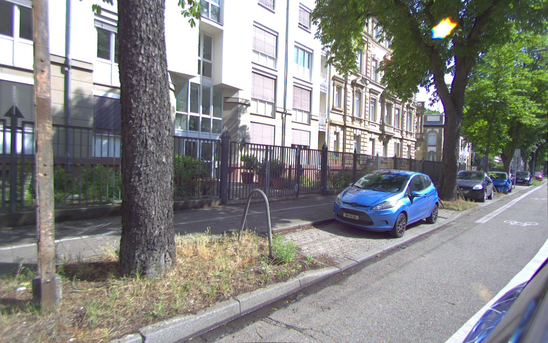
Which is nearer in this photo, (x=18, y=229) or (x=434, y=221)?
(x=18, y=229)

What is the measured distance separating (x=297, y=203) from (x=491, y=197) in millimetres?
12803

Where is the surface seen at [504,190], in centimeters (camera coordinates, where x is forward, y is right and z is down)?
(1786, 1479, 135)

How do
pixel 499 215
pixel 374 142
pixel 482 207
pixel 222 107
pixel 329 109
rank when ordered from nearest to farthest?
1. pixel 499 215
2. pixel 482 207
3. pixel 222 107
4. pixel 329 109
5. pixel 374 142

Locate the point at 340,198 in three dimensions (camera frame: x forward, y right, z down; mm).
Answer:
(7023, 1747, 726)

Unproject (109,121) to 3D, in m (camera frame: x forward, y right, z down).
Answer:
(16.61, -9.44, -2.62)

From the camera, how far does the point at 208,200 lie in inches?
333

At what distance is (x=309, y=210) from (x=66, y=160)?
617 centimetres

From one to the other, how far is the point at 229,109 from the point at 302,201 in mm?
8354

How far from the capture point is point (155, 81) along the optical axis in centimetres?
321

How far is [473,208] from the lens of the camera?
34.8 ft

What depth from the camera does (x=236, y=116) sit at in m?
16.5

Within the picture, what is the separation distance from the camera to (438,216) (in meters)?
8.28

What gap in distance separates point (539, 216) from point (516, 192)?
528 inches

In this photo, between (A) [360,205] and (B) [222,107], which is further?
(B) [222,107]

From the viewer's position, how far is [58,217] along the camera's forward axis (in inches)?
234

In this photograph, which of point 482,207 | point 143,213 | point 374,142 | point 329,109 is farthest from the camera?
point 374,142

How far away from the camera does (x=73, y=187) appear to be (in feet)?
20.6

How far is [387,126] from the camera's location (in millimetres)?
29324

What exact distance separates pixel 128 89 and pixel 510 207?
14.8m

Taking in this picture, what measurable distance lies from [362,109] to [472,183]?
1378cm

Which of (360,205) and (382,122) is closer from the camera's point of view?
(360,205)

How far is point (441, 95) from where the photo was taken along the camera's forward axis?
11.2 m
